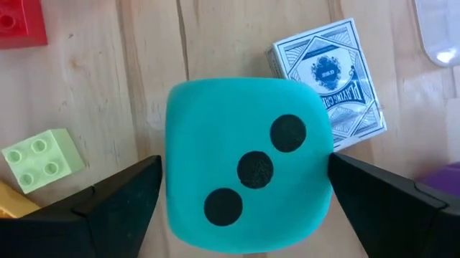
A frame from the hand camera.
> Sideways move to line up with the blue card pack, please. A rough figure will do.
right: 0.07 m
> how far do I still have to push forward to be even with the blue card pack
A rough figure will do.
0.08 m
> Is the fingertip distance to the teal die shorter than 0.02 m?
yes
